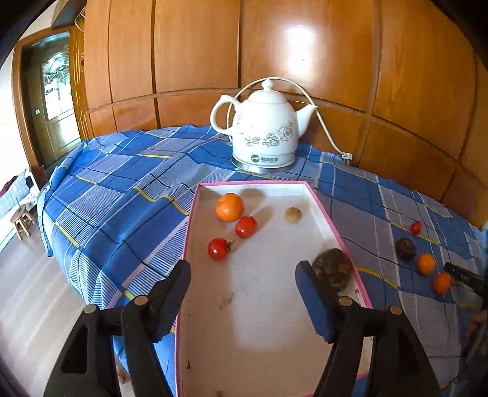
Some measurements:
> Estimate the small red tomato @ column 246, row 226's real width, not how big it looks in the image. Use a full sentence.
To fit around the small red tomato @ column 246, row 226, the fingers should spread 1.2 inches.
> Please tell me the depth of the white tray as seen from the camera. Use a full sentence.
The distance from the camera to the white tray is 6.1 inches.
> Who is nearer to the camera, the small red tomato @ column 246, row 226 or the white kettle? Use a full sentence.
The nearer to the camera, of the small red tomato @ column 246, row 226 and the white kettle, is the small red tomato.
